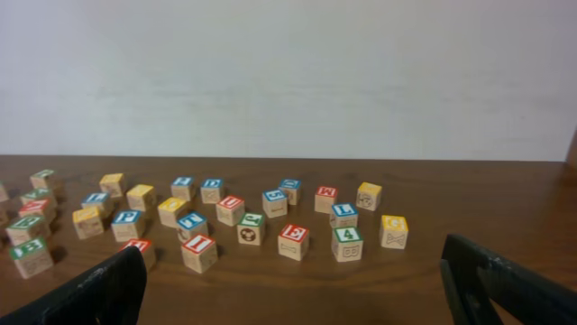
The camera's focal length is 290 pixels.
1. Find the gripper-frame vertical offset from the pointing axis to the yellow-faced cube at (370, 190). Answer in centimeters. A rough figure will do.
16 cm down
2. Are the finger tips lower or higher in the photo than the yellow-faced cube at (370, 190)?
lower
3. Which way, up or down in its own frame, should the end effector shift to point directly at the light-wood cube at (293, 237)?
down
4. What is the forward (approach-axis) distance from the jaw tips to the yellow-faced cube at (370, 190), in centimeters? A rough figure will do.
33 cm
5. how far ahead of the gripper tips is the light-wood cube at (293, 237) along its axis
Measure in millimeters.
214 mm
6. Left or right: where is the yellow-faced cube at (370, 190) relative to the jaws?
right
